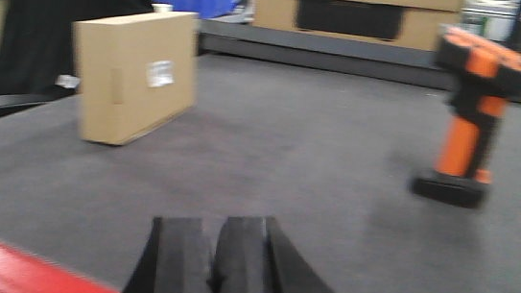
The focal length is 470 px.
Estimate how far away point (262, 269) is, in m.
0.097
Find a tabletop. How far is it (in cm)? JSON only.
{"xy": [291, 148], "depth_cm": 63.6}
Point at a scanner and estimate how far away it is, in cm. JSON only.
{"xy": [470, 124], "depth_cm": 50.0}
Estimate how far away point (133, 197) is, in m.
0.476
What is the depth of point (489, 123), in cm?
49.1
